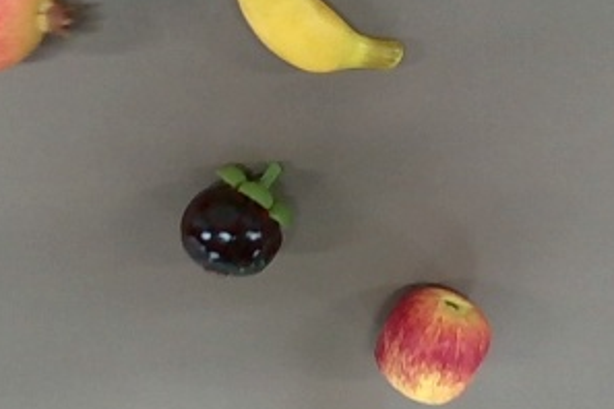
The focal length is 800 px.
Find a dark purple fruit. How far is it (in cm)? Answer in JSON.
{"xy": [234, 219], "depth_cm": 46.7}
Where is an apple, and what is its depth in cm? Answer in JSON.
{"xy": [433, 343], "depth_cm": 50.4}
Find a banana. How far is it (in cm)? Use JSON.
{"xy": [290, 19], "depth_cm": 42.0}
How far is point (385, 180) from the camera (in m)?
0.51
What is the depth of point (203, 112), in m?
0.48
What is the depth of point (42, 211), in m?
0.52
